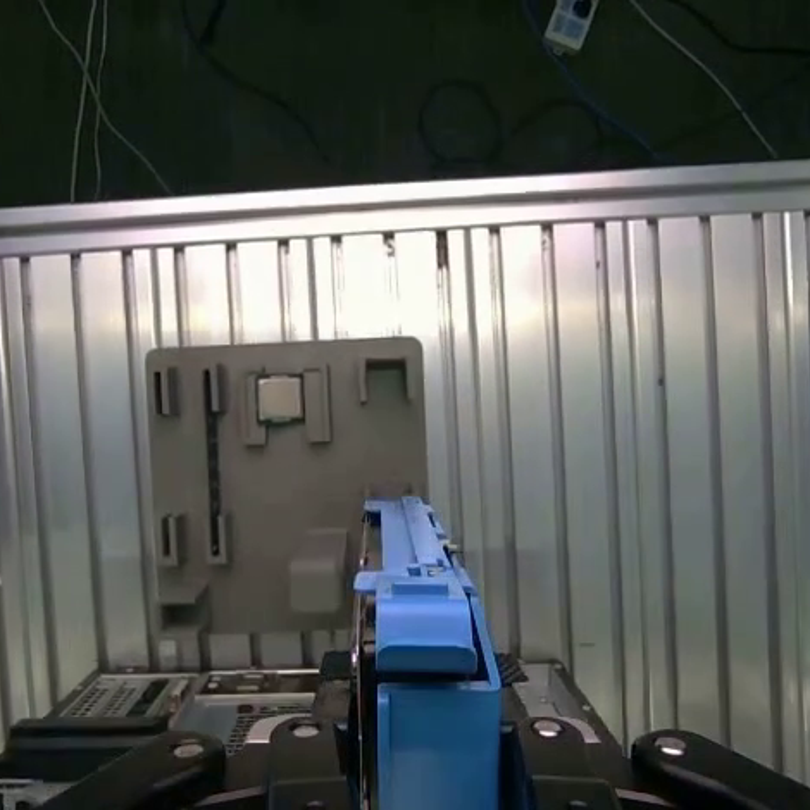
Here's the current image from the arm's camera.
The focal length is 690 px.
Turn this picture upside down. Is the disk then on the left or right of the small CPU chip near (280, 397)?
left

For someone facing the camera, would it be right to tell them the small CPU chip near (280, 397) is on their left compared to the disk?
no

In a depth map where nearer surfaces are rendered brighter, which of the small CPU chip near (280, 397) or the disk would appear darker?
the small CPU chip

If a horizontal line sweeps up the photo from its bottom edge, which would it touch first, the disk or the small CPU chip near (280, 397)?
the disk

